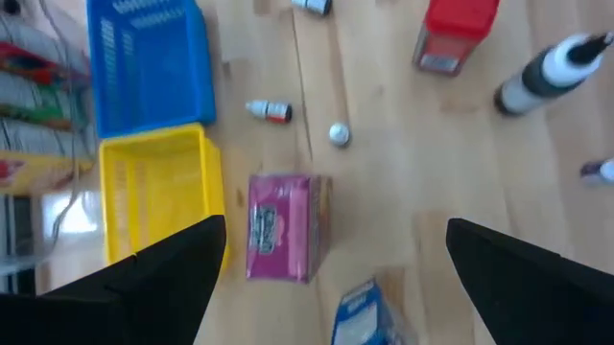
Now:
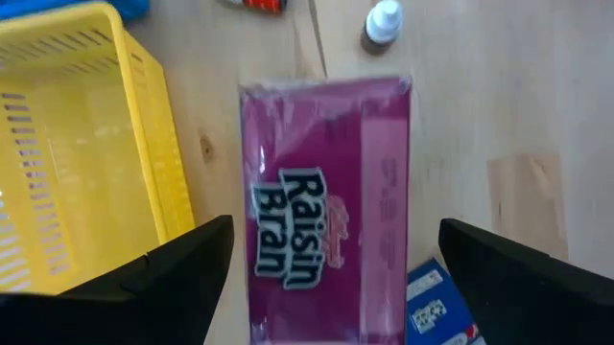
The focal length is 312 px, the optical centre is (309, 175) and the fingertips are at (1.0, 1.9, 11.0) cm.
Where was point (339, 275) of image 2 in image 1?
[280, 249]
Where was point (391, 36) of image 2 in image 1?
[342, 142]
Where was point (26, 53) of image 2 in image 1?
[153, 145]
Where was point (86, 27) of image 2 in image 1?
[187, 135]
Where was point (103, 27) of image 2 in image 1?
[195, 136]
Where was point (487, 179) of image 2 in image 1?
[410, 225]
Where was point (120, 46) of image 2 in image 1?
[202, 145]
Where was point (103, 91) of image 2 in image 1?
[188, 162]
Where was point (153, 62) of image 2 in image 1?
[215, 149]
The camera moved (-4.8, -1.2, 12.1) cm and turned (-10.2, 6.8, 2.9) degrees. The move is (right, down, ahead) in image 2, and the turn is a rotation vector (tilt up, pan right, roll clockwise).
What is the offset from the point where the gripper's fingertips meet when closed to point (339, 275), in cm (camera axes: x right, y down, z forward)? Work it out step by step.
Match in image 1: (280, 249)
Lens distortion: small
Corrected for the turn = (280, 249) rotated by (10.2, -6.8, -2.9) degrees = (246, 195)
Shift in x = 246 - 339 = -93 px
Pixels from centre = 246 - 309 = -63 px
Depth = (focal length · move right - pixels from centre · move ahead) / shift = (312 · (-4.8) - (-63) · 12.1) / (-93) = (-1497.6 - (-762.3)) / (-93) = -735.3 / (-93) = 7.9 cm
Right of the camera = (x - centre x) · depth / focal length = (339 - 309) · 7.9 / 312 = 0.8 cm
Down from the camera = (y - centre y) · depth / focal length = (275 - 175) · 7.9 / 312 = 2.5 cm
Offset = (right, down, depth) - fingertips = (0.8, 2.5, 7.9) - (1.0, 1.9, 11.0) = (-0.2, 0.6, -3.1) cm
Between the fingers? maybe
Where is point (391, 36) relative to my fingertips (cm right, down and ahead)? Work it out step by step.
Match in image 1: (342, 142)
Lens distortion: small
Corrected for the turn = (342, 142) rotated by (10.2, -6.8, -2.9) degrees = (302, 84)
Shift in x = 302 - 391 = -89 px
Pixels from centre = 302 - 309 = -7 px
Depth = (focal length · move right - pixels from centre · move ahead) / shift = (312 · (-4.8) - (-7) · 12.1) / (-89) = (-1497.6 - (-84.7)) / (-89) = -1412.9 / (-89) = 15.9 cm
Right of the camera = (x - centre x) · depth / focal length = (391 - 309) · 15.9 / 312 = 4.2 cm
Down from the camera = (y - centre y) · depth / focal length = (36 - 175) · 15.9 / 312 = -7.1 cm
Offset = (right, down, depth) - fingertips = (4.2, -7.1, 15.9) - (1.0, 1.9, 11.0) = (3.2, -9.0, 4.9) cm
Between the fingers? no
